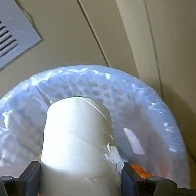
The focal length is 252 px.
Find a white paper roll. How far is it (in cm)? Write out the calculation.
Position in the image: (77, 154)
Opposite edges: (42, 166), (117, 166)
Size in pixels = 117 - 42 = 75 px
True size ≈ 3.9 cm
Depth = focal length · true size / size in pixels = 252 · 3.9 / 75 = 13.1 cm
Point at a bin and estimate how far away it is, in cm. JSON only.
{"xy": [151, 96], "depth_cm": 22.5}
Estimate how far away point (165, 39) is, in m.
0.232
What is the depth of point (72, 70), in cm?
27.2
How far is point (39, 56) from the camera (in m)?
0.308
